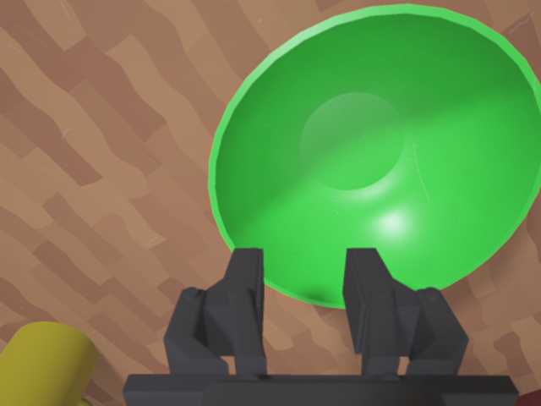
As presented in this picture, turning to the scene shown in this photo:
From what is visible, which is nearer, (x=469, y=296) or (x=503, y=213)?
(x=503, y=213)

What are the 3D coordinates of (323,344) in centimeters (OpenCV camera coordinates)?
(4.4, 11.9, 32.2)

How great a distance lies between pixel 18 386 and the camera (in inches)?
10.22

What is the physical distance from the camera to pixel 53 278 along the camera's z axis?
284mm

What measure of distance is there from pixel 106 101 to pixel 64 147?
1.64 inches

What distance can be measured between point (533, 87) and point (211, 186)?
0.14 metres

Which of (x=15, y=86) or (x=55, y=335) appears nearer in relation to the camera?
(x=15, y=86)

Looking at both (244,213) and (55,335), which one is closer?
(244,213)

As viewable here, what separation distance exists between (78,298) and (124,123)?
0.15 meters

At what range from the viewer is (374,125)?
0.725ft

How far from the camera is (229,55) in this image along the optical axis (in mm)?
205

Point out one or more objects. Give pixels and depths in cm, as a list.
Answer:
- bowl (379, 150): 22.9 cm

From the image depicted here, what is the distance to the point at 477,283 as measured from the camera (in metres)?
0.29

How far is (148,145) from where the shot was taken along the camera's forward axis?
0.757ft

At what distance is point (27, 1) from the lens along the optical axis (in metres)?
0.19

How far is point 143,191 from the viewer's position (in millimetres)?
247

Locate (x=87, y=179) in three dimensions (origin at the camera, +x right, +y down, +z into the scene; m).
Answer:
(-0.115, -0.015, 0.242)

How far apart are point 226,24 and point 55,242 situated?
187 millimetres
